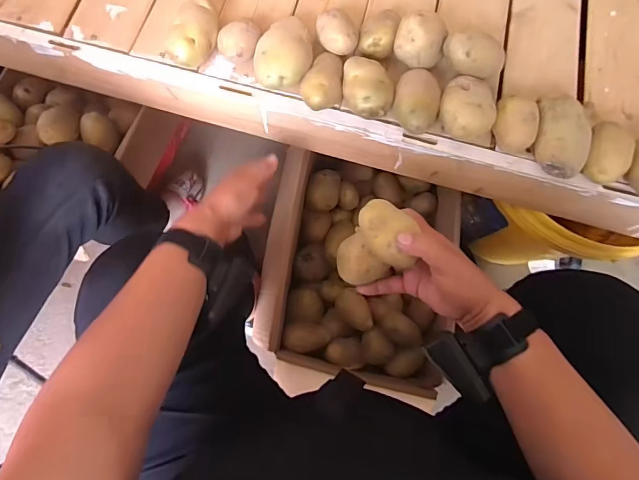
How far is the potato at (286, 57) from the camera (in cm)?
55.9
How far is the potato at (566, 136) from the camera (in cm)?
52.3
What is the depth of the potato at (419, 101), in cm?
53.3
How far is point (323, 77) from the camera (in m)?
0.52
